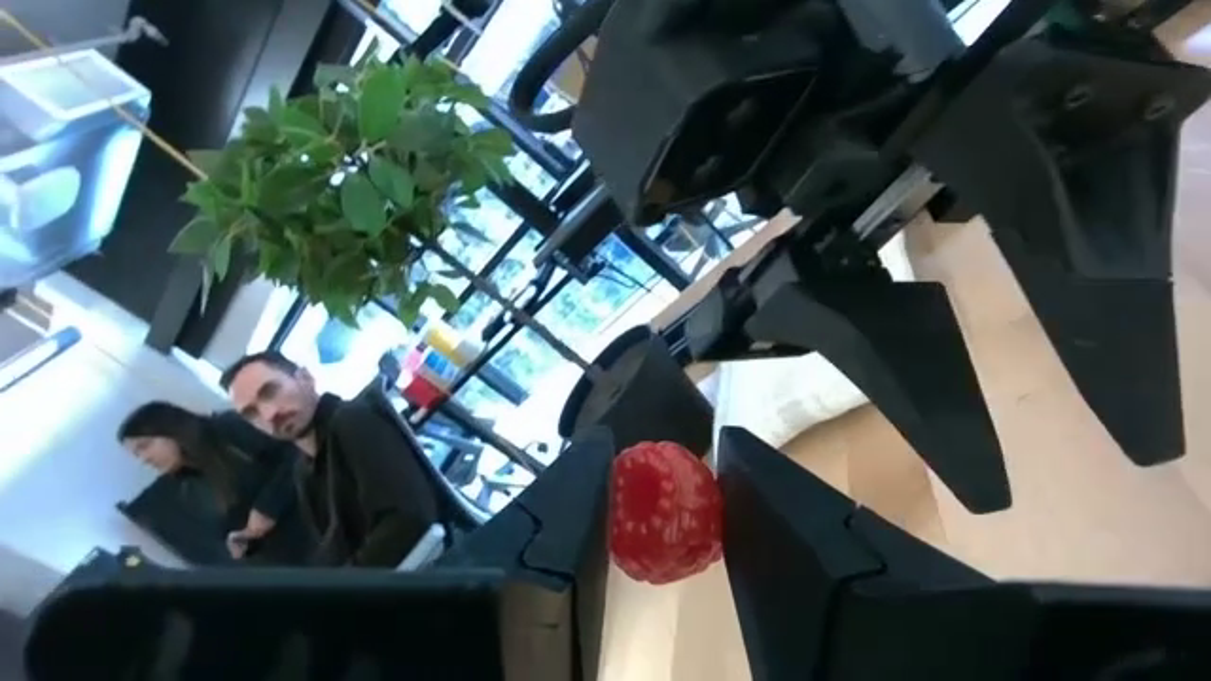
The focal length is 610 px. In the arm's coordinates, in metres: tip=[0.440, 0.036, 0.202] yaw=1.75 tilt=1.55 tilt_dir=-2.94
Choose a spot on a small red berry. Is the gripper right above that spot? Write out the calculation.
Small red berry: at (663, 515)
Spot straight below the gripper: (667, 453)
Offset right in the picture ~ -0.004 m
Offset up in the picture ~ -0.015 m
Picture right, in the arm's axes = (cos(yaw), sin(yaw)) = (cos(1.75), sin(1.75)) = (-0.178, 0.984)
Picture up, in the arm's axes = (-sin(yaw), cos(yaw)) = (-0.984, -0.178)
Move = offset right * picture right + offset up * picture up = -0.004 * (-0.178, 0.984) + (-0.015) * (-0.984, -0.178) = (0.015, -0.001) m
Goal = tip + move = (0.440, 0.036) + (0.015, -0.001) = (0.455, 0.035) m
Length of the move = sqrt(0.015**2 + (-0.001)**2) = 0.015 m
Lined up (within 0.02 m)? 0.015 < 0.02, so yes
